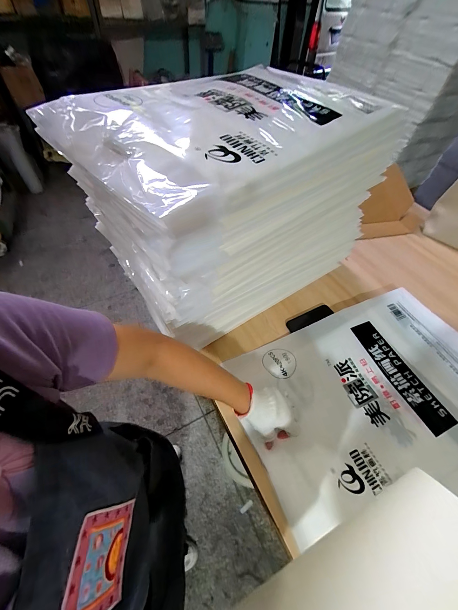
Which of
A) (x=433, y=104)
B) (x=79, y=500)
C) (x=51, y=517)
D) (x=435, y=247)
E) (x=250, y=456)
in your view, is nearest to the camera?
(x=51, y=517)

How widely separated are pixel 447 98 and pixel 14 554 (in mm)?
2774

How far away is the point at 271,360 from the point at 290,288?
0.23 metres

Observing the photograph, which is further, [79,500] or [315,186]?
[315,186]

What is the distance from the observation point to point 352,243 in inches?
28.78

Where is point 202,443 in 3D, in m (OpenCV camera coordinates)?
(-0.131, 0.678, 1.226)

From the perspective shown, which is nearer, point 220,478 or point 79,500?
point 79,500

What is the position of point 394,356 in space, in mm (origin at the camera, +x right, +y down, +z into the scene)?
(420, 130, 635)

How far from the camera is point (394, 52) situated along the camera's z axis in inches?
68.80

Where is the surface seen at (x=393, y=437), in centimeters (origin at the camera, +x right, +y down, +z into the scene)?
(34.5, 27.7, 52.4)

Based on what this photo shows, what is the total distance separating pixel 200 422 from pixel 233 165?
122.7cm

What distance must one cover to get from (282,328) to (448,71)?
2239 mm

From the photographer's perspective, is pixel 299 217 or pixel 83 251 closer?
pixel 299 217

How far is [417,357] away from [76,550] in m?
0.75

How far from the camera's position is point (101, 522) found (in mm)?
235

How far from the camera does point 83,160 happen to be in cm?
37.8

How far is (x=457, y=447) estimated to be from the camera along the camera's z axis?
517mm

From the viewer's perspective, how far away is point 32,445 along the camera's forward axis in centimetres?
19.3

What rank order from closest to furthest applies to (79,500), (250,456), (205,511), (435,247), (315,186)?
(79,500) < (315,186) < (250,456) < (435,247) < (205,511)

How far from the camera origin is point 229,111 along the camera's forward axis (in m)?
0.42

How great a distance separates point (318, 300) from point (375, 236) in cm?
44.5

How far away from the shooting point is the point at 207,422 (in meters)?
1.27

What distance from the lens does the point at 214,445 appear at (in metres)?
1.22
